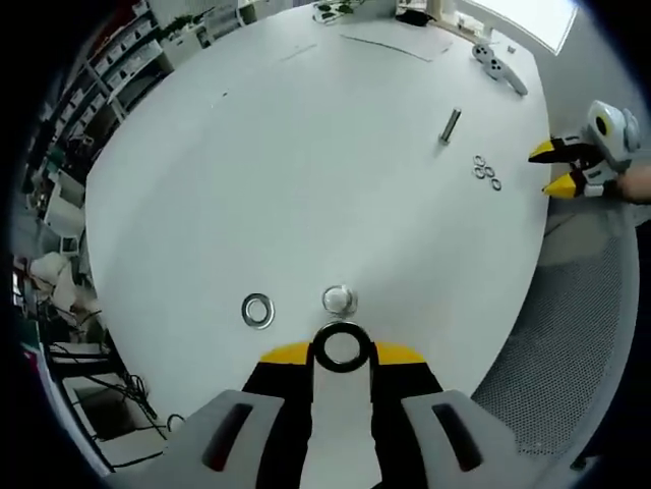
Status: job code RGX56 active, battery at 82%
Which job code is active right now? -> RGX56
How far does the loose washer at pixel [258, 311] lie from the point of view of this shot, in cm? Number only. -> 20.3
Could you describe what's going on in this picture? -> A gripper with yellow fingertips holds a metal ring above a white table, close to an upright metal piece. More rings and another metal post sit on the table, and a second yellow-tipped gripper reaches in from the right. Shelves and assorted clutter are visible beyond the table.
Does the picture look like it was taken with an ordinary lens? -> No, it has strong fisheye-style distortion with dark, rounded corners.
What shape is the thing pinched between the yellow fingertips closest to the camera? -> A round, flat ring
